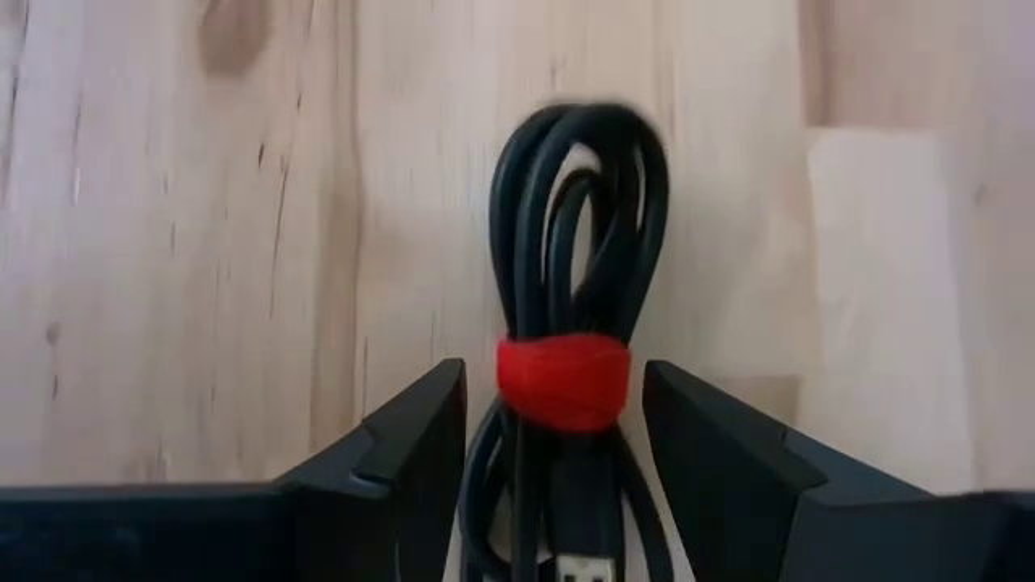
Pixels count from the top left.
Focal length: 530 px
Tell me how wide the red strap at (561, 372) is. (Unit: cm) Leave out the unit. 1.7
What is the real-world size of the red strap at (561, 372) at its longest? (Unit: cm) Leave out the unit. 2.4
